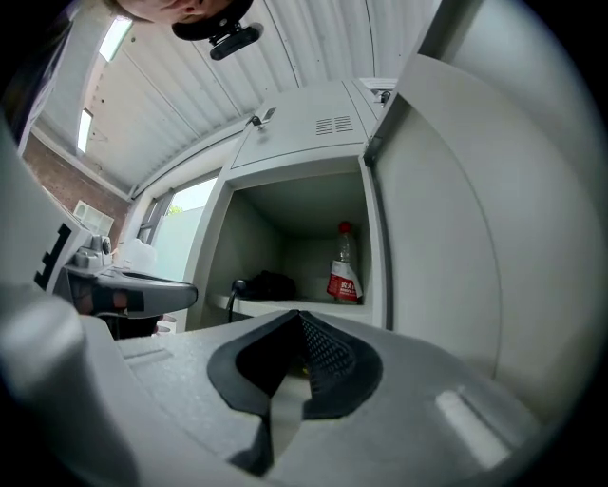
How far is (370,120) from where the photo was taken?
0.20m

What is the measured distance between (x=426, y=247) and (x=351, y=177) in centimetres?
21.1

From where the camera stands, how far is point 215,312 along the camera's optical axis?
8.56 inches

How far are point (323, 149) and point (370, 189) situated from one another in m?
0.11

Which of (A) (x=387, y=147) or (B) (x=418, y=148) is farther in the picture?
(A) (x=387, y=147)

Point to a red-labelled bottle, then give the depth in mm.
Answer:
[345,272], 338 mm

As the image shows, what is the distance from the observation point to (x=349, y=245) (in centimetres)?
40.2

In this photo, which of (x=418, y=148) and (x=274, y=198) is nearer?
(x=418, y=148)

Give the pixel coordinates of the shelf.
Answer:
[286,307]

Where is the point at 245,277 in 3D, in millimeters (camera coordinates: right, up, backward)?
(-142, -90, -335)

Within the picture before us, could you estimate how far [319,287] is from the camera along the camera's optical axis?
0.52 metres

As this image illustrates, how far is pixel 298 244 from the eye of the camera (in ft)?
1.97

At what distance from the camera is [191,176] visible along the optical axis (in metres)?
1.75

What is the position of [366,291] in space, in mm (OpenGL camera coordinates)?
(142, -114, -297)

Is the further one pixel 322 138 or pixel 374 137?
pixel 322 138

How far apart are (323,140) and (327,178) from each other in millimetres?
72

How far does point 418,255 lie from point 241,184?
0.930ft

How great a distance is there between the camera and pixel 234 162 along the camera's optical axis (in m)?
0.26

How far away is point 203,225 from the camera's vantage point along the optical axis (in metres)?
0.22
